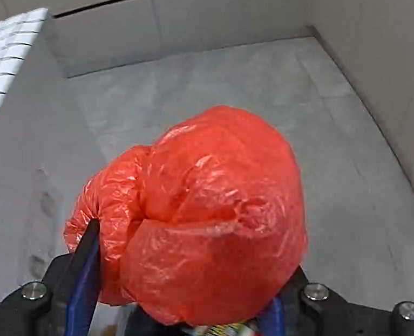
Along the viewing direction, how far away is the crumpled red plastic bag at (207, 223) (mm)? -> Roughly 83 millimetres
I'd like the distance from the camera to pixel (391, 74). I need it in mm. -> Roughly 1098 millimetres
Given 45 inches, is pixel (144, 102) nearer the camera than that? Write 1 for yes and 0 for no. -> 0
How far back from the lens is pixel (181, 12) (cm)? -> Roughly 159.9 centimetres
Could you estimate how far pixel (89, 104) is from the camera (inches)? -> Roughly 64.9 inches
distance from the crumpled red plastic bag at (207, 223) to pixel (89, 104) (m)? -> Roughly 1.715 metres
